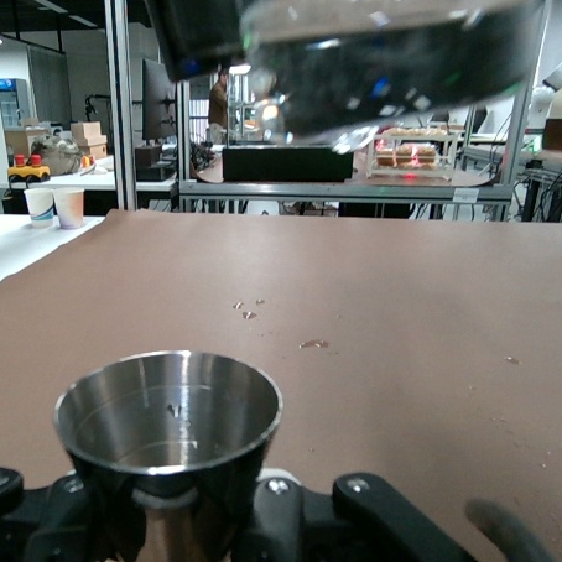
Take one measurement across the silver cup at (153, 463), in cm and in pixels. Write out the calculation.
Real size ≈ 4.0 cm
Edges: (74, 463), (261, 463)
Size in the image = 261 − 74 = 187 px
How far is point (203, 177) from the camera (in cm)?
181.8
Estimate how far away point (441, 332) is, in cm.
56.2
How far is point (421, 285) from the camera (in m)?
0.711
